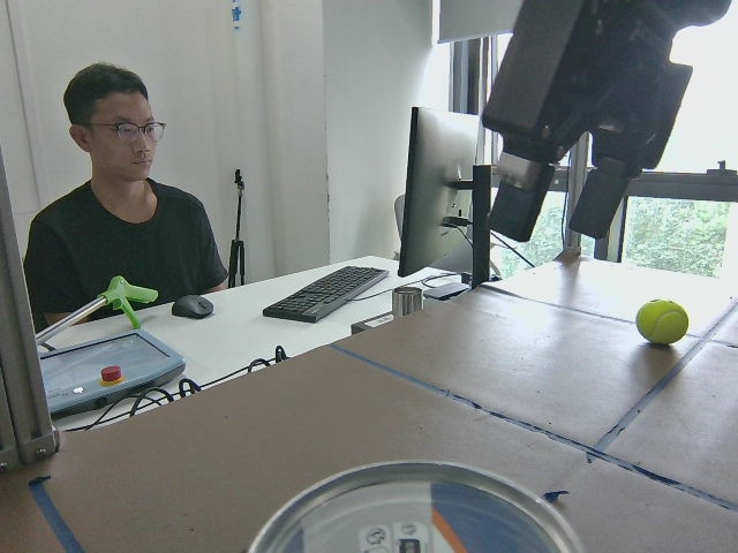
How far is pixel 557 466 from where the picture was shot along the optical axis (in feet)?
1.648

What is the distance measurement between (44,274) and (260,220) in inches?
57.66

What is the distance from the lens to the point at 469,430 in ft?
1.856

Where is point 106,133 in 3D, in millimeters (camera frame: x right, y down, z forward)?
(-593, -331, 1209)

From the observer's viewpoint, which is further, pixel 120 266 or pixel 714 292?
pixel 120 266

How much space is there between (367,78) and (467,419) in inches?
83.62

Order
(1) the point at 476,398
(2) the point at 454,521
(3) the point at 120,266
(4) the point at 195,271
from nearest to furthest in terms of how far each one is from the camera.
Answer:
1. (2) the point at 454,521
2. (1) the point at 476,398
3. (3) the point at 120,266
4. (4) the point at 195,271

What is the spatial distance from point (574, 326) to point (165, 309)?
3.007ft

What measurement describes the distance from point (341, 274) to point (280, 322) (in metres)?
0.365

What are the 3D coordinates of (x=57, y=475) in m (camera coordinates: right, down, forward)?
(-0.290, 0.182, 0.497)

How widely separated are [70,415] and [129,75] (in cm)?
81.5

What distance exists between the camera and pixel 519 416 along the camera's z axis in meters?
0.593

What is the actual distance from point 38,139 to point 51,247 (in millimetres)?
1173

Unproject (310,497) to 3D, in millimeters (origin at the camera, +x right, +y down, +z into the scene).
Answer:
(-51, 189, 465)

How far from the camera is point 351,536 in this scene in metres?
0.419

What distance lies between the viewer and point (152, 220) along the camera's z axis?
4.440ft

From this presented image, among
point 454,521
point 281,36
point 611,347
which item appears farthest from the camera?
point 281,36

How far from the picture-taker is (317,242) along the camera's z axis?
2445 mm

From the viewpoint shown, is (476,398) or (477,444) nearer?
(477,444)

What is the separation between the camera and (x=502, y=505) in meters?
0.452

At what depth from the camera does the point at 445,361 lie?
0.740 meters

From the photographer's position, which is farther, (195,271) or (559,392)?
(195,271)

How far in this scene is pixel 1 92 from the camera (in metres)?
2.008
